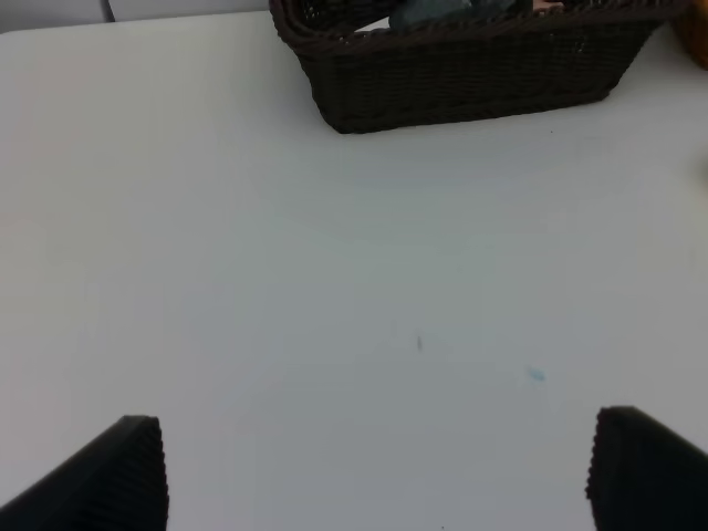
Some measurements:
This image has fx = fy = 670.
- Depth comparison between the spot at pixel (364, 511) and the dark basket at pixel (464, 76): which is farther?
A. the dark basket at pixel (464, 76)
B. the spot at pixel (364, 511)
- A
